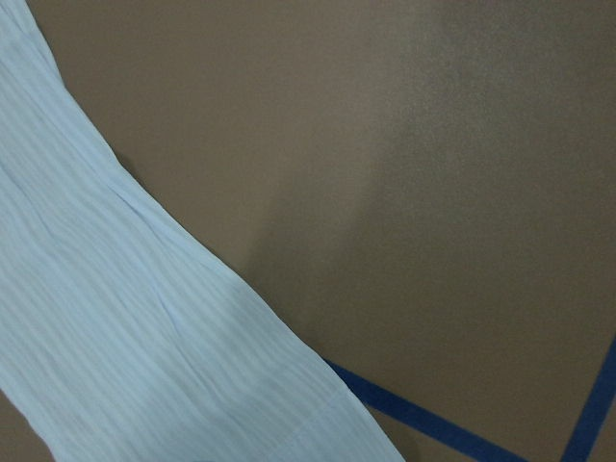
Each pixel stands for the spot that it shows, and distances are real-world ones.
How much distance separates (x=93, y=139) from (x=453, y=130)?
0.176 m

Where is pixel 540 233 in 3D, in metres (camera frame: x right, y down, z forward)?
(0.106, 0.002, 0.203)

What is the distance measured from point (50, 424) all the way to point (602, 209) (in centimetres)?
27.4

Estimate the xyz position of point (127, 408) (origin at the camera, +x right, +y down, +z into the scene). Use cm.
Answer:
(-8.4, 8.3, 20.6)

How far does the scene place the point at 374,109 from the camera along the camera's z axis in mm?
214

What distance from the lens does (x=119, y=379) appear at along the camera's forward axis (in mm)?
208

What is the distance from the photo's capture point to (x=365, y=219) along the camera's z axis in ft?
0.686

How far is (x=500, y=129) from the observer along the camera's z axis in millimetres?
209

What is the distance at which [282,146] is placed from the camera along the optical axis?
0.215 m

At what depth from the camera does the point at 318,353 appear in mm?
204

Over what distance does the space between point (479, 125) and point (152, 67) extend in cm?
16.3

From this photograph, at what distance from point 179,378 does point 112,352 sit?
0.114ft

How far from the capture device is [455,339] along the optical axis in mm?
201

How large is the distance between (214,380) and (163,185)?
9.6 centimetres

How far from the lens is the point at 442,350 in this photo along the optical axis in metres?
0.201

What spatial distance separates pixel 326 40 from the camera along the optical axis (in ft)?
0.720

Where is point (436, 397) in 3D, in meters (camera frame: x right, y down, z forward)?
(0.057, 0.075, 0.199)

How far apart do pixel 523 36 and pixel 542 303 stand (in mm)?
127
